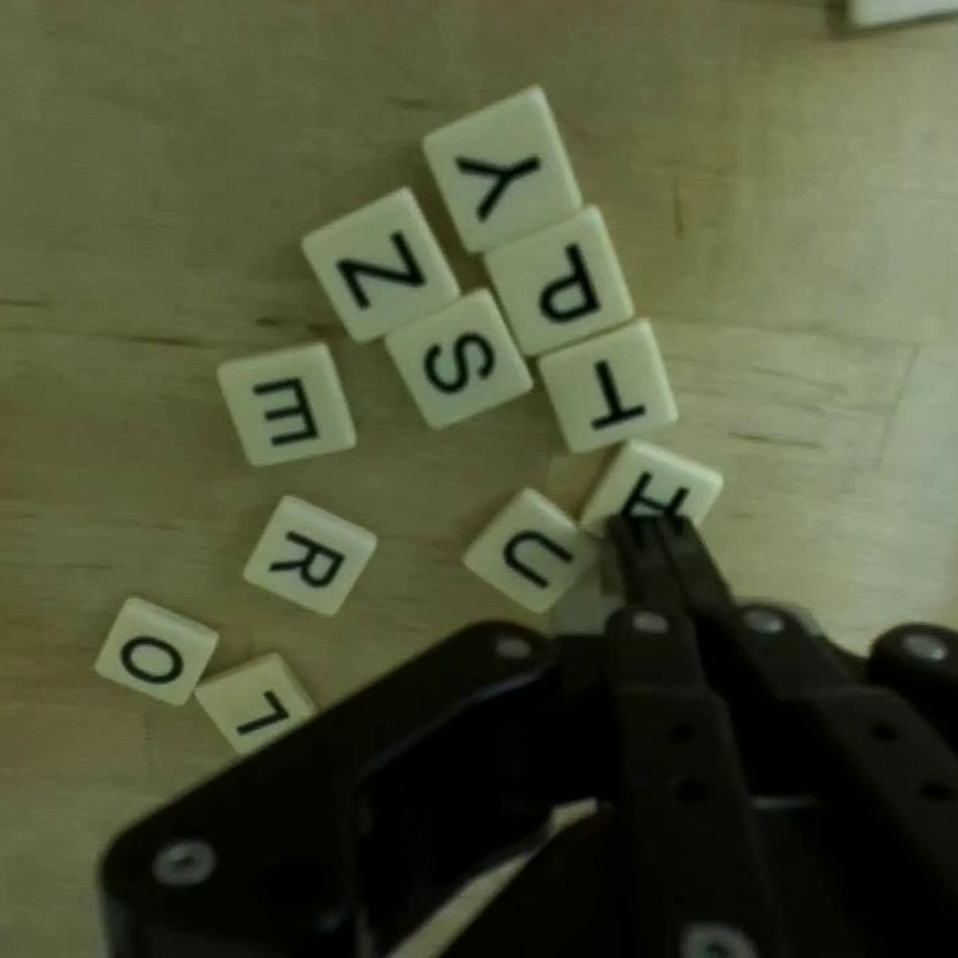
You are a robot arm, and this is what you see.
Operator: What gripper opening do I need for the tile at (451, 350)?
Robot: 18mm
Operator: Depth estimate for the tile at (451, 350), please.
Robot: 155mm
